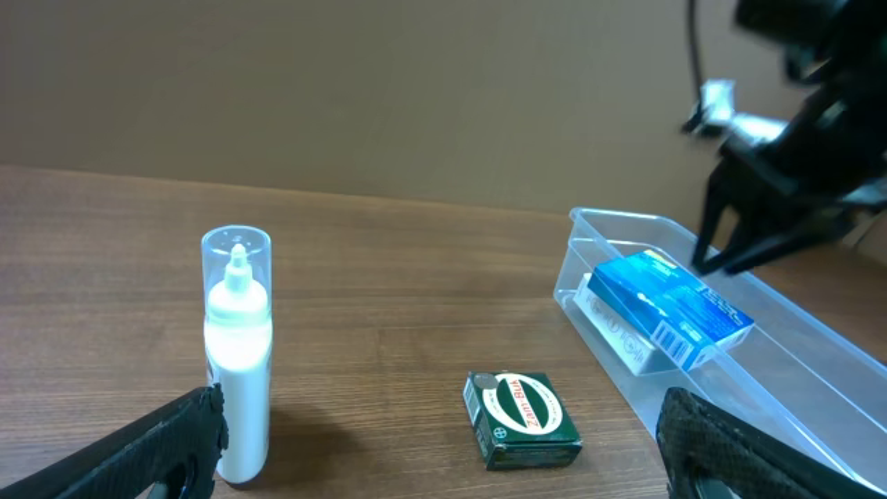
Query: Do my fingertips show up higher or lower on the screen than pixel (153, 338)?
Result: lower
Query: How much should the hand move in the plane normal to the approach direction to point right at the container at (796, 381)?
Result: 11.1 inches right; 7.0 inches down
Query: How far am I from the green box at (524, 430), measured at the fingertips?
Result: approximately 8.4 inches
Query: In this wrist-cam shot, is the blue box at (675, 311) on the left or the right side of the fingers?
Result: right
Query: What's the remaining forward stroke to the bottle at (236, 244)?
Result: approximately 4.2 inches
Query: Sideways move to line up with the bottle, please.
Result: 3.6 inches left
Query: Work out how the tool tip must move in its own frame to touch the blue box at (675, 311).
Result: 7.0 inches right; 4.8 inches down; 8.7 inches forward
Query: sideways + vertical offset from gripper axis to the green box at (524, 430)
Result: 2.0 inches right; 6.2 inches down
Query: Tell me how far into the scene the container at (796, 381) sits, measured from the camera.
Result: approximately 14.0 inches
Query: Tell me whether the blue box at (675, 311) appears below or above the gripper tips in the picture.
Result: above
